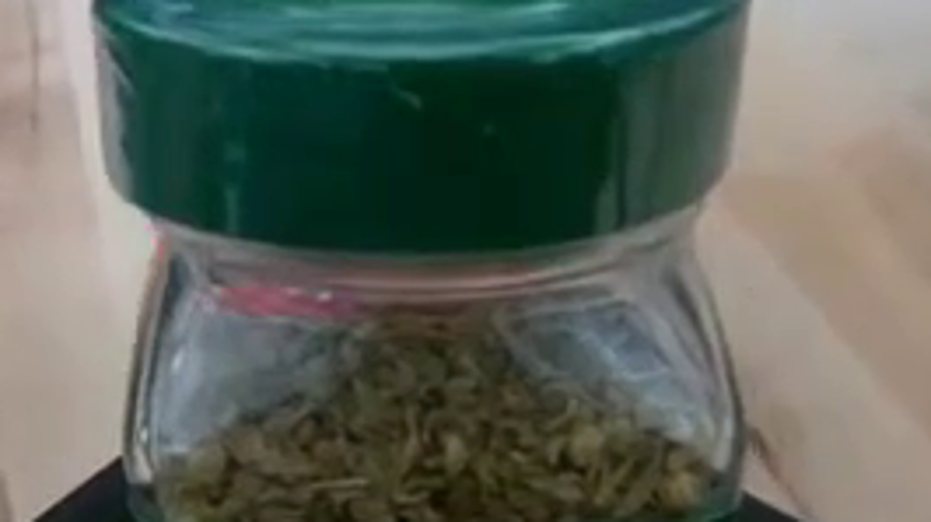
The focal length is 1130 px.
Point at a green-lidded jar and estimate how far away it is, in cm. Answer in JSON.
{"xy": [418, 96], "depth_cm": 6.2}
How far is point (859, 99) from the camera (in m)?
0.260
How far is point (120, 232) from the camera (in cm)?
27.8
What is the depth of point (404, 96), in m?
0.062
